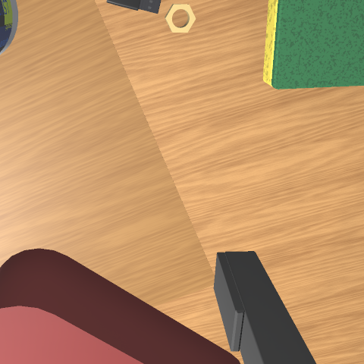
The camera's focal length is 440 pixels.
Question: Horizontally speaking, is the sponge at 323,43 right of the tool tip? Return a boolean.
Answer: true

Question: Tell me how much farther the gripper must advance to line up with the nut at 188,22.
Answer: Approx. 0.173 metres.

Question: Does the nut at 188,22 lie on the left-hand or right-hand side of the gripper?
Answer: Right, judging by the image.

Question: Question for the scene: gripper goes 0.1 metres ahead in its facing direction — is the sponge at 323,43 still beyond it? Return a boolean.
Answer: true

